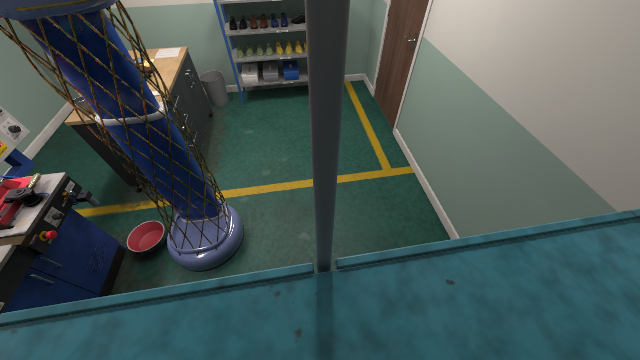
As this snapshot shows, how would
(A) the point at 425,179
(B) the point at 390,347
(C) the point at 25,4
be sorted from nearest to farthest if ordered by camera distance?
(B) the point at 390,347, (C) the point at 25,4, (A) the point at 425,179

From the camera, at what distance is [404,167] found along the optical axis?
8.666ft

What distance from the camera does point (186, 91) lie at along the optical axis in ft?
8.049

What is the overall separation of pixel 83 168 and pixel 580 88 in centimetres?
403.4

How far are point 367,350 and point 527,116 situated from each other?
1.573 meters

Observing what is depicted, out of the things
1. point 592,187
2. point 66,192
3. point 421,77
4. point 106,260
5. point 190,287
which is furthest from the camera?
point 421,77

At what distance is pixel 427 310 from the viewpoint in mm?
288

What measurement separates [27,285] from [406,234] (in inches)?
96.01

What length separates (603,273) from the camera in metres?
0.313

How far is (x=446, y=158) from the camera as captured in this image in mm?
2043

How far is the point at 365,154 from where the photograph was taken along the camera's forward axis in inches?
109.18

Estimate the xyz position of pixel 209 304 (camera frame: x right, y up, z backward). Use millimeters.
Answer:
(-132, -149, -293)

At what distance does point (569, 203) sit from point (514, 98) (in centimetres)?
61.0

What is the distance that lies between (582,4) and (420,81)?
4.223ft

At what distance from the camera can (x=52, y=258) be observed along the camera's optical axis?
1.432 m

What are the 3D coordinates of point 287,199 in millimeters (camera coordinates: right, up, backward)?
(-315, -189, -2383)

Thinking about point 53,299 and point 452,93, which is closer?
point 53,299

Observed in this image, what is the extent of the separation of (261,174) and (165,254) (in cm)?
109.8

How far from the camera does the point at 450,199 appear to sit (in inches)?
81.18

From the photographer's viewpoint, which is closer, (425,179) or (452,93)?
(452,93)

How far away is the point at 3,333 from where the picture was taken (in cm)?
27.6

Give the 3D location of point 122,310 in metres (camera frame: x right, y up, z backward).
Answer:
(-0.233, -0.154, -0.290)

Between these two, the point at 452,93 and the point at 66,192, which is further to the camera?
the point at 452,93
